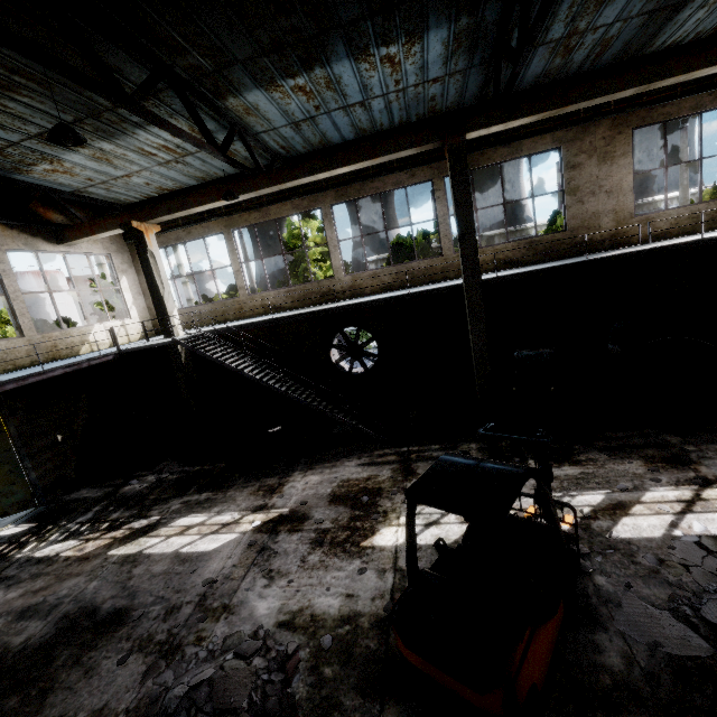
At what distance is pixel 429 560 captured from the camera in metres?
5.95

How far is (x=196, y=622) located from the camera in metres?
5.64

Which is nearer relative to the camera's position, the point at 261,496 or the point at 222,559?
the point at 222,559

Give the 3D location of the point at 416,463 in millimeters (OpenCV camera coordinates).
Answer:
(1455, 2641, 9039)

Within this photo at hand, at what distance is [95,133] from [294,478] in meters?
10.3

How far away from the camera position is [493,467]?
13.3 ft

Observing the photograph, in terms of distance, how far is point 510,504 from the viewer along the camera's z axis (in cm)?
349

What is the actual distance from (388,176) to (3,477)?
1516 centimetres

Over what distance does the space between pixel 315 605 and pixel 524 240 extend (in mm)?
12199

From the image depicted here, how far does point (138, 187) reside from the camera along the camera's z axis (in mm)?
13156

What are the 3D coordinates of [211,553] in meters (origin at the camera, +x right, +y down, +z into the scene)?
(-2.95, 3.91, 7.17)

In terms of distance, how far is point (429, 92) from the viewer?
10.4 metres

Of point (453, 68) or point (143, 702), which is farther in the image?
point (453, 68)

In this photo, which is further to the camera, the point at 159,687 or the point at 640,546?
the point at 640,546

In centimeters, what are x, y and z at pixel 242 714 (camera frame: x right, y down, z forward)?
(-128, 392, 395)

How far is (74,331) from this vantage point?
40.4ft

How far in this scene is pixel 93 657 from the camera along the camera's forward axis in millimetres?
5395

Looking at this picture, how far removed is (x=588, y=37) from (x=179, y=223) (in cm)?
1428

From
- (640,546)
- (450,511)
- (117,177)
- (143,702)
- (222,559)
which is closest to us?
(450,511)

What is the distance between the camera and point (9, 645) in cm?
591

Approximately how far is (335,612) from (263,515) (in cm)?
329

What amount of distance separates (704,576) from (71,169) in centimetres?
1700

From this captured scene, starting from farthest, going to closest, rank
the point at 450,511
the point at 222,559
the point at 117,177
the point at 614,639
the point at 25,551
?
the point at 117,177
the point at 25,551
the point at 222,559
the point at 614,639
the point at 450,511
